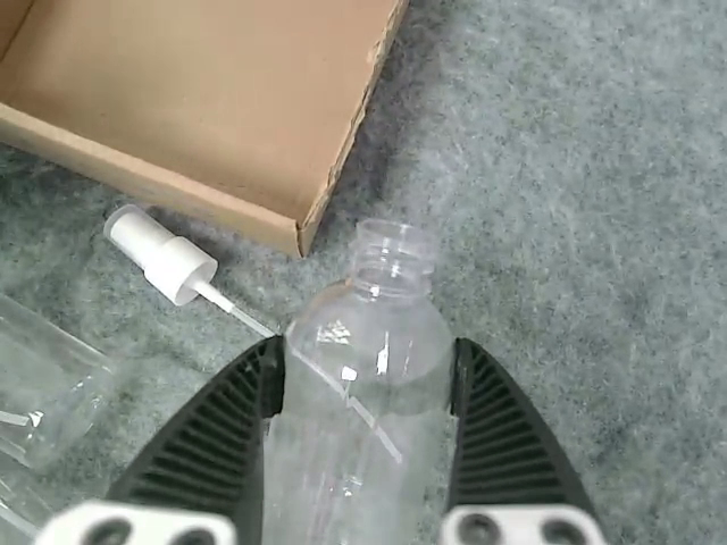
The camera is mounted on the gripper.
Calculate the distance from the cardboard box at column 205, row 101 to pixel column 527, row 257. A rough figure will do. Write numbers in words.
Answer: one hundred fifty-four millimetres
Calculate the distance from pixel column 553, row 307 to pixel column 35, row 350. A rough figure will do. Write numbers in words.
Answer: two hundred nine millimetres
Calculate the distance from pixel column 471, row 248 to pixel column 517, row 351. A rough figure will do. Write numbers in words.
Answer: forty-seven millimetres
Calculate the distance from pixel column 534, row 225 to pixel column 35, row 70. A rough figure will do. Write numbers in words.
Answer: two hundred twenty-four millimetres
